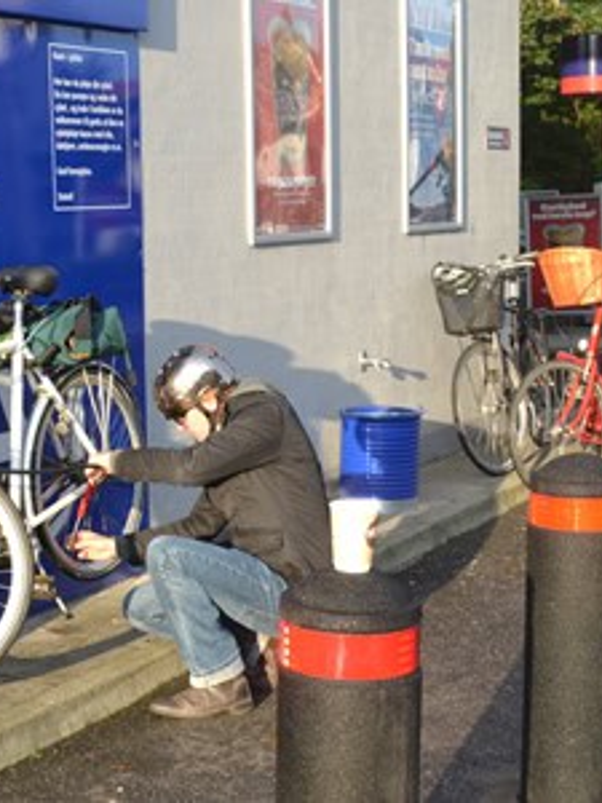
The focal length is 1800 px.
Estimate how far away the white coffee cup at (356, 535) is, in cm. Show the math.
Endpoints: (356, 498), (356, 574)
Physical span ≈ 17.1 cm
Span in pixels = 574 - 498 = 76 px
Distance from the camera = focal length · physical span / span in pixels = 1800 · 17.1 / 76 = 405.0 cm
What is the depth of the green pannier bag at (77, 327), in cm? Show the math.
Endpoints: (26, 341), (123, 322)
Physical span ≈ 34.2 cm
Span in pixels = √((123 - 26)² + (341 - 322)²) = 99 px
Distance from the camera = focal length · physical span / span in pixels = 1800 · 34.2 / 99 = 621.8 cm
